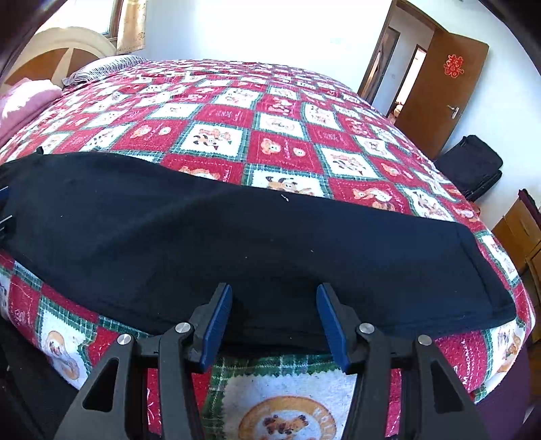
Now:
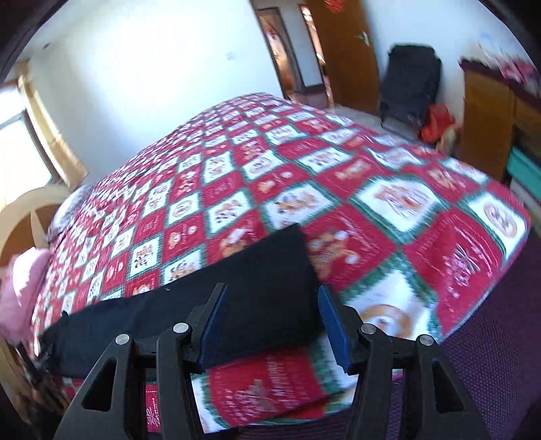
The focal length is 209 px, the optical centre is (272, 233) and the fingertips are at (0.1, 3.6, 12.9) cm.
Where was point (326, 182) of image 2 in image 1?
[449, 208]
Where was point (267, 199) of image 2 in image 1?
[399, 183]
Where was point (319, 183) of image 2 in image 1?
[443, 204]
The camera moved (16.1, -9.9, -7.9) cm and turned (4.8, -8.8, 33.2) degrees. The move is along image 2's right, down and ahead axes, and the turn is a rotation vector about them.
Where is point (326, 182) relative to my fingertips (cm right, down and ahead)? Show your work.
Match in image 1: (449, 208)
Lens distortion: too large to triangulate
Depth: about 27.8 cm
Right of the camera: about 7.5 cm
Down from the camera: about -7.0 cm
Offset = (right, down, depth) - fingertips = (7.5, -7.0, 27.8) - (0.1, 3.6, 12.9) = (7.4, -10.6, 14.9) cm
Is that point where the fingertips would close? no
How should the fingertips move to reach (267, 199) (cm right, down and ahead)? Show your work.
Match in image 1: (399, 183)
Lens distortion: too large to triangulate
Depth: about 31.2 cm
Right of the camera = (x - centre x) * depth / focal length = (267 - 272) * 31.2 / 209 = -0.7 cm
Down from the camera = (y - centre y) * depth / focal length = (199 - 233) * 31.2 / 209 = -5.1 cm
Offset = (right, down, depth) - fingertips = (-0.7, -5.1, 31.2) - (0.1, 3.6, 12.9) = (-0.8, -8.7, 18.3) cm
Is that point where the fingertips would close? no
